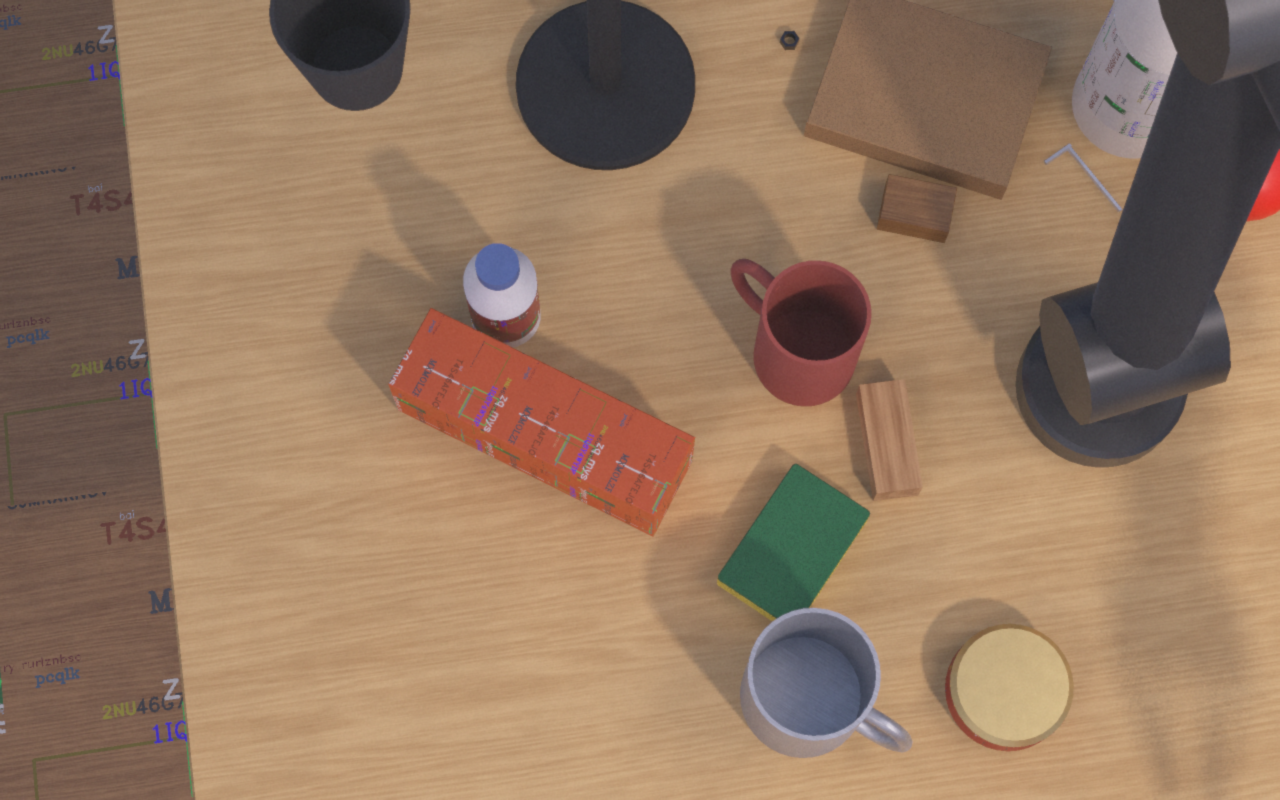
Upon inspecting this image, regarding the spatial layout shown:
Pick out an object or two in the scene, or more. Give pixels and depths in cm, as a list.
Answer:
- hex key (1086, 170): 169.0 cm
- block (916, 208): 165.9 cm

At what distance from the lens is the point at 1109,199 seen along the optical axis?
1.685 m

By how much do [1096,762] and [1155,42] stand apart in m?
0.495

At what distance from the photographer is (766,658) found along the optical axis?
1594 mm

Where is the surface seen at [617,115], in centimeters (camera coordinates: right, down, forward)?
(-1.7, -21.1, 168.8)

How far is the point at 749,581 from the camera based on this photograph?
5.206 ft

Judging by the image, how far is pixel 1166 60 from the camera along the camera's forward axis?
5.015ft

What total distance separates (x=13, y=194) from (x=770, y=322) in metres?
1.206

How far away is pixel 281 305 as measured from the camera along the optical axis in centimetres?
166.3

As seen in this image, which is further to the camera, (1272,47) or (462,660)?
(462,660)

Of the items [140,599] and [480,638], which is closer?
[480,638]

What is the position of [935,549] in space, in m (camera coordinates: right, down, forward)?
(0.210, 0.106, 1.619)

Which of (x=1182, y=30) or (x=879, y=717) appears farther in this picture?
(x=879, y=717)

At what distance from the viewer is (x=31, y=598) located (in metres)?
2.425

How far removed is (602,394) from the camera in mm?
1571

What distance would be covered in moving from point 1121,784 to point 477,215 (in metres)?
0.616

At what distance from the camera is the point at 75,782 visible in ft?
7.793

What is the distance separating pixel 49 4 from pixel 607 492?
4.391 ft
